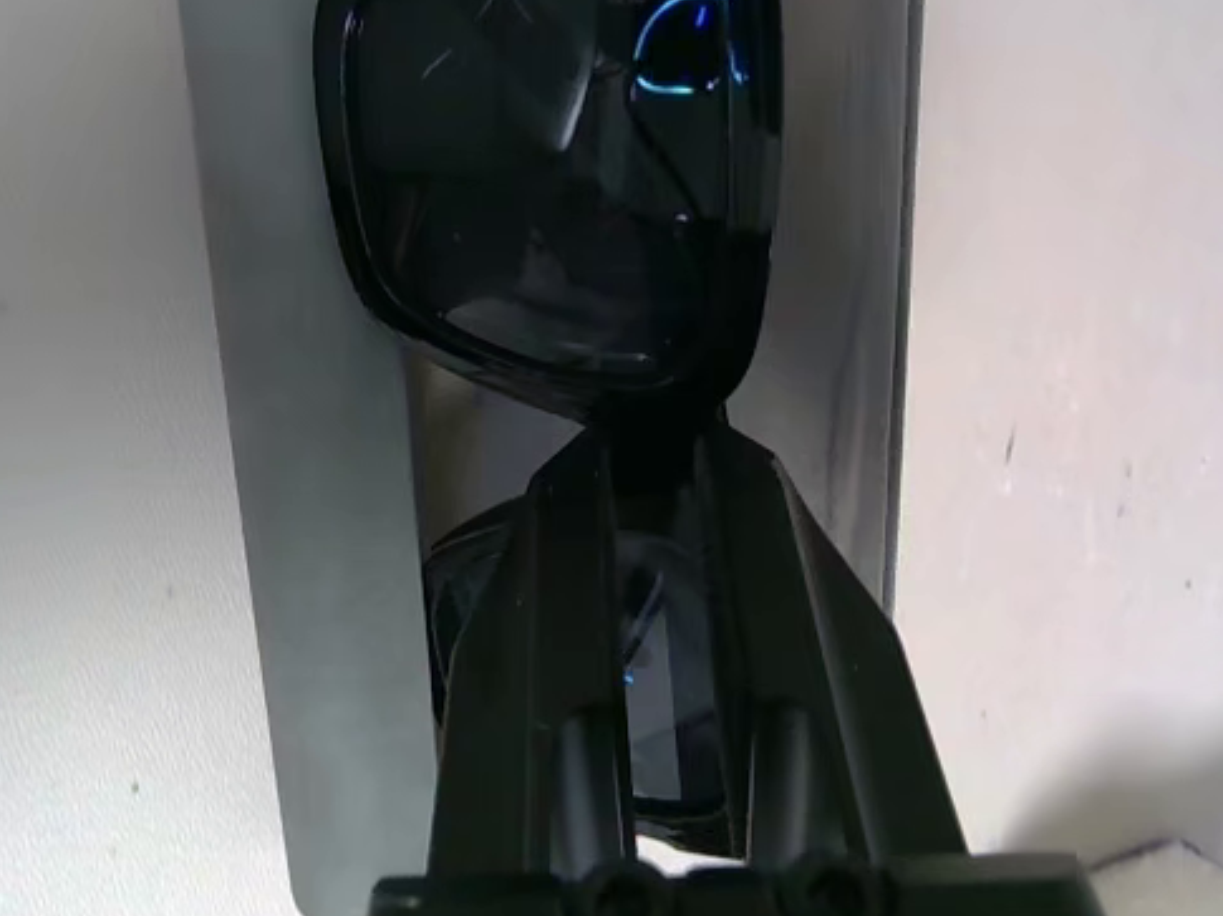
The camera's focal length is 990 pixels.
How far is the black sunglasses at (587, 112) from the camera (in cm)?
11.6
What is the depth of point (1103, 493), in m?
0.23
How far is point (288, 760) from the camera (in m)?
0.15
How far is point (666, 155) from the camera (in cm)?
11.5
